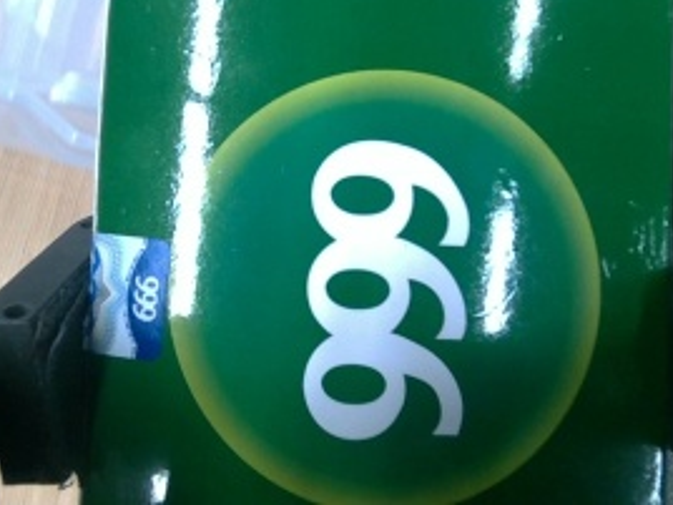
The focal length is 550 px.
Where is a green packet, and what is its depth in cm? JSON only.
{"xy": [380, 337], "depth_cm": 7.2}
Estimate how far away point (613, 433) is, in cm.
7.2
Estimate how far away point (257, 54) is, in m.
0.073
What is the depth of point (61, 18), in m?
0.313
